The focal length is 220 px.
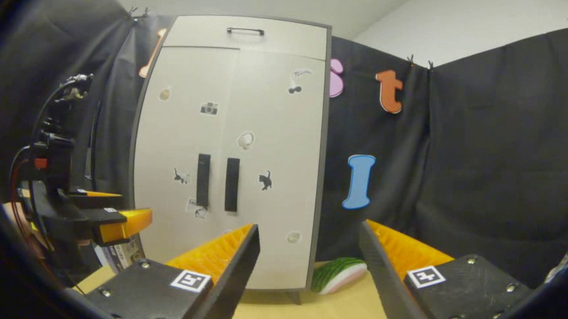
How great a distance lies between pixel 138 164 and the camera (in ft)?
1.526

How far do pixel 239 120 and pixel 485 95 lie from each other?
117.0cm

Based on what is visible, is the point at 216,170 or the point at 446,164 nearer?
the point at 216,170

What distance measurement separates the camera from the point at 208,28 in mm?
497

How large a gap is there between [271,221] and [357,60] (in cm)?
98.0

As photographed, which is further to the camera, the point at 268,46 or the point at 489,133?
the point at 489,133

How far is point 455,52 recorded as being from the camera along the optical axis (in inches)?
35.63

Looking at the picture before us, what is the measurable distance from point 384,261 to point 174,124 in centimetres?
54.1

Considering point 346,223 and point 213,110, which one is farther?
point 346,223

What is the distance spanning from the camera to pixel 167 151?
48.5 centimetres

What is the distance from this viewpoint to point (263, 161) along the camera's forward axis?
0.531m

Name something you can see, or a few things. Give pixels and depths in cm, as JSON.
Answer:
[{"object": "cabinet", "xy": [226, 118], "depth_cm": 51.2}]

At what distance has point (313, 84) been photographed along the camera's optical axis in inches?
21.65

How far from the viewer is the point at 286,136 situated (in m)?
0.540

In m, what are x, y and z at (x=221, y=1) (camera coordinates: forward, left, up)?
(1.624, 0.759, 1.911)

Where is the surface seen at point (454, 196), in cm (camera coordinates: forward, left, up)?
(83.1, -87.6, -25.6)

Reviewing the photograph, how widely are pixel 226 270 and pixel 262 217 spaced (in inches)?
17.72

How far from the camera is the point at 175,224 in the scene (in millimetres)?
492
